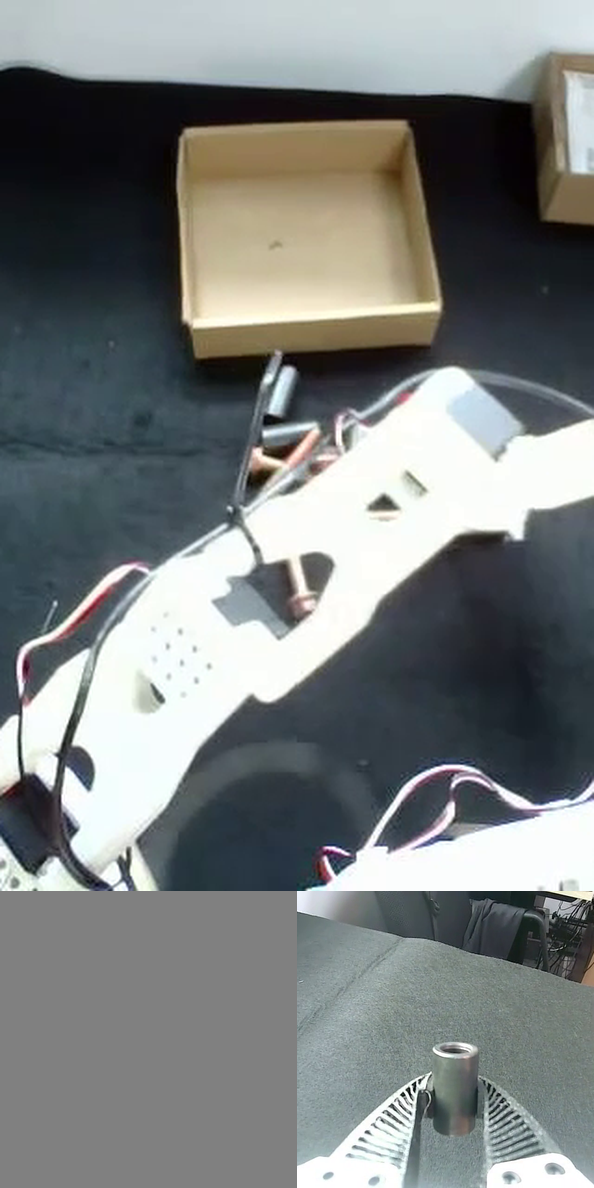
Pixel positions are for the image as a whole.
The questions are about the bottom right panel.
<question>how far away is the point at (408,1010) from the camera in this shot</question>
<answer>approx. 33.8 centimeters</answer>
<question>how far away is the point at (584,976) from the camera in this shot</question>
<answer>approx. 115.9 centimeters</answer>
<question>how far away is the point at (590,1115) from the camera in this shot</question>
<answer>approx. 25.5 centimeters</answer>
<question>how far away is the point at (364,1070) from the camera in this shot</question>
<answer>approx. 27.1 centimeters</answer>
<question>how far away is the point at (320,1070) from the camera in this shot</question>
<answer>approx. 26.9 centimeters</answer>
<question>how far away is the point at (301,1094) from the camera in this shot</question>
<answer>approx. 25.1 centimeters</answer>
